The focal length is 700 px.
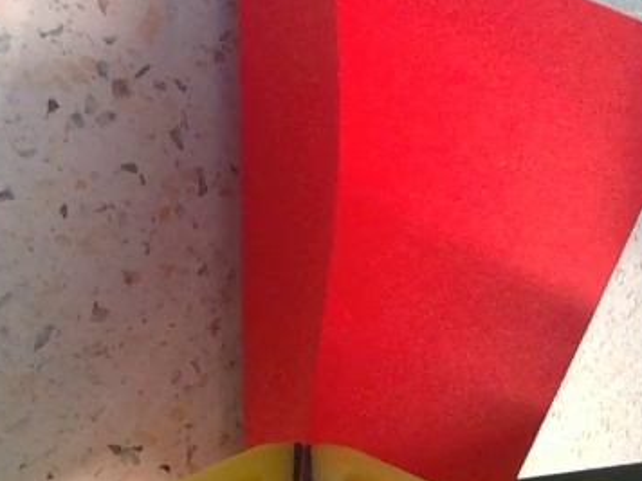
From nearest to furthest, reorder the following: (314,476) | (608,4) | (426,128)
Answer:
(314,476)
(426,128)
(608,4)

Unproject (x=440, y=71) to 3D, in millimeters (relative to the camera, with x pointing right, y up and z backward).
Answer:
(17, 24, -98)

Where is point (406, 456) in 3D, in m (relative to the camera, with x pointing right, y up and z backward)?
(0.014, -0.035, -0.115)

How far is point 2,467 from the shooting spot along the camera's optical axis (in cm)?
9.1

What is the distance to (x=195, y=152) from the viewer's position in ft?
0.372

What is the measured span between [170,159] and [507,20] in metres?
0.054

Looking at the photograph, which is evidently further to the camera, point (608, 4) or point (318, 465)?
point (608, 4)

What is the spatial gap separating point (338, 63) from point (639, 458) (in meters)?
0.362

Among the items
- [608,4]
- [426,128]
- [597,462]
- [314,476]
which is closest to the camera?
[314,476]

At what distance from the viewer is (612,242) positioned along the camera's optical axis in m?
0.110

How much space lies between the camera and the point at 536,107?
0.100 m

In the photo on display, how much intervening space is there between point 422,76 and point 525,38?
0.049 feet

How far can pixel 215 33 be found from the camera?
4.53 inches

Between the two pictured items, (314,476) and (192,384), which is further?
(192,384)

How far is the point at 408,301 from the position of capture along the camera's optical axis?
0.356 ft

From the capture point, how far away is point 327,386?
11.0cm

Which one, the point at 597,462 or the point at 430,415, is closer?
the point at 430,415

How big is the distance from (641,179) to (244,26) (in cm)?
6.6

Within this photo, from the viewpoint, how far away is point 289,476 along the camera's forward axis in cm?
8.1

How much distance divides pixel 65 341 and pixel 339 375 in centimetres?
4.1

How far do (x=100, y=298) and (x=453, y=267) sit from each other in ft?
0.173

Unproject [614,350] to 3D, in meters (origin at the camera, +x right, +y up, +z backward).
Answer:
(0.133, -0.050, -0.324)

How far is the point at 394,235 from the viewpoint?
4.15 inches
